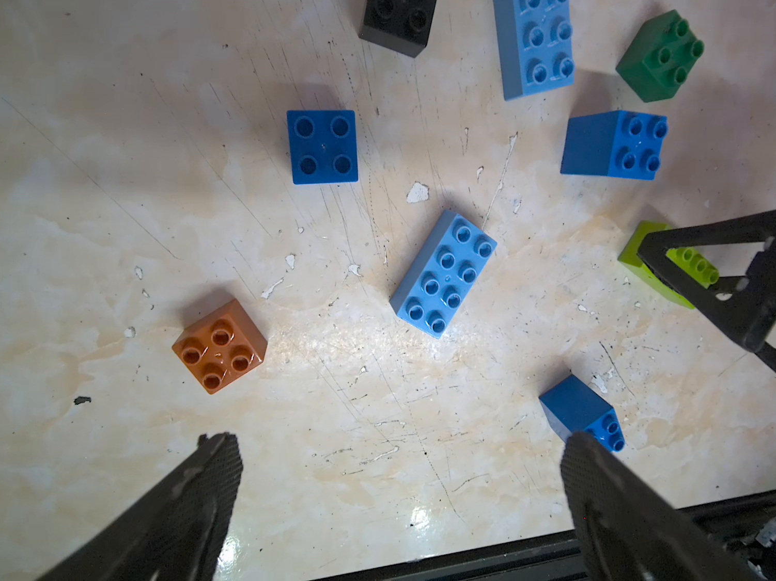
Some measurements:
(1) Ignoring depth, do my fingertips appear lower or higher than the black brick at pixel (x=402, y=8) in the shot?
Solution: Lower.
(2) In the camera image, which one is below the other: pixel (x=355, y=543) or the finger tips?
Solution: Pixel (x=355, y=543).
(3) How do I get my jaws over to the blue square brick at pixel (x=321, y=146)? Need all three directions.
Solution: Left: 3.5 cm, up: 5.9 cm and forward: 10.5 cm.
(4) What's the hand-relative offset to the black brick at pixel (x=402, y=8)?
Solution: Right: 0.3 cm, up: 11.2 cm and forward: 12.7 cm.
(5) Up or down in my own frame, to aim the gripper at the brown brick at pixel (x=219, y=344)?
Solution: Down.
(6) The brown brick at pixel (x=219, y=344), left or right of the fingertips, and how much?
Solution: Left: 8.6 cm.
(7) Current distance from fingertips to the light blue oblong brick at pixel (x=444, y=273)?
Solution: 11.1 cm.
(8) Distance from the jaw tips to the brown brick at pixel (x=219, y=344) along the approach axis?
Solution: 7.1 cm.
